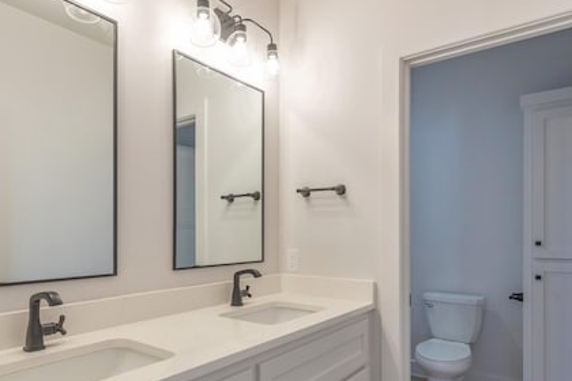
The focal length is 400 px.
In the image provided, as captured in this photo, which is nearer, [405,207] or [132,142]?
[132,142]

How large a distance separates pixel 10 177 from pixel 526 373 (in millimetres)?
2931

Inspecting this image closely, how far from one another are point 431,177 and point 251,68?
6.01 feet

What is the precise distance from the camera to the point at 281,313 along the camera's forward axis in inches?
72.0

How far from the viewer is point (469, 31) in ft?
5.71

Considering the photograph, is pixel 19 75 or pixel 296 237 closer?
pixel 19 75

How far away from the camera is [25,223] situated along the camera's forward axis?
113cm

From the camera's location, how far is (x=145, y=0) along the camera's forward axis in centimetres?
154

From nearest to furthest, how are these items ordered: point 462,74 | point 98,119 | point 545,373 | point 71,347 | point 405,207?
point 71,347
point 98,119
point 405,207
point 545,373
point 462,74

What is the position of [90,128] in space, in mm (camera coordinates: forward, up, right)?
(1319, 206, -662)

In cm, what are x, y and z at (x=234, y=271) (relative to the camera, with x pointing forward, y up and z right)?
(184, -39, -25)

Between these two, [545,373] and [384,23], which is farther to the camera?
[545,373]

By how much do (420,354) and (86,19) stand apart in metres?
2.51

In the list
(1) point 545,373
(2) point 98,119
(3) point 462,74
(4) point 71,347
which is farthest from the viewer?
(3) point 462,74

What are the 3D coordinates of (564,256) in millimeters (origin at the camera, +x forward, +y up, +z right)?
(2491, -412, 1671)

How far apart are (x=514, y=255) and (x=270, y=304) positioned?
196cm

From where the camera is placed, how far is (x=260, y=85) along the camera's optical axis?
2.11 m

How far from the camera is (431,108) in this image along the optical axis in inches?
130

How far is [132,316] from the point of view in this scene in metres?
1.34

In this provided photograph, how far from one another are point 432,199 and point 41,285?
2816mm

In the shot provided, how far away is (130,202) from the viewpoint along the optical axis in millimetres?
1411

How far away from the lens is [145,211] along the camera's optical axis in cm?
146

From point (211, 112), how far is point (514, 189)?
223cm
